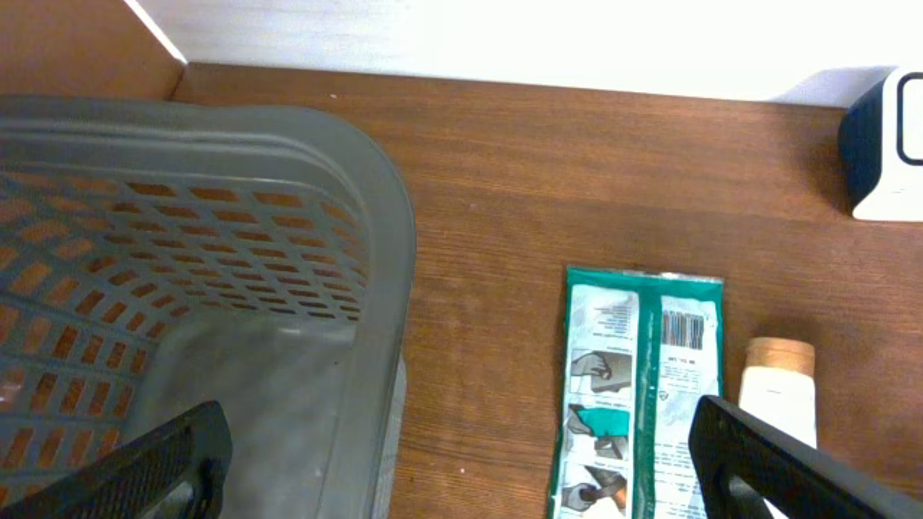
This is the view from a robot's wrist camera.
Side offset from my fingertips to the grey plastic basket @ column 206, row 242? Laterally, the grey plastic basket @ column 206, row 242 lies away from the gripper tips by 167 mm to the left.
Side offset from my fingertips to the green packet @ column 642, row 317? Laterally, the green packet @ column 642, row 317 lies away from the gripper tips by 162 mm to the right.
Compute the depth of the green packet @ column 642, row 317 in camera coordinates. The scene depth at the green packet @ column 642, row 317 is 424 mm.
